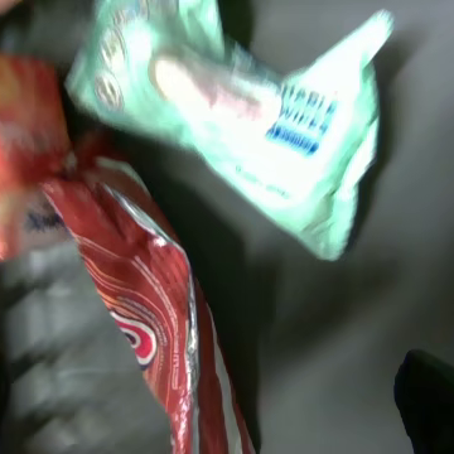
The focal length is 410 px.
- Which way does the green packet @ [247, 114] slide in the picture if it's pulled toward the red packet @ [145, 303], left or right?
= left
- If the red packet @ [145, 303] were stacked directly on top of the green packet @ [247, 114], which way would the red packet @ [145, 303] have to shift sideways in the image: left or right?
= right
- If you slide a sheet of paper up over the printed photo from its bottom edge, which of the red packet @ [145, 303] or the green packet @ [247, 114] gets hidden first?
= the red packet
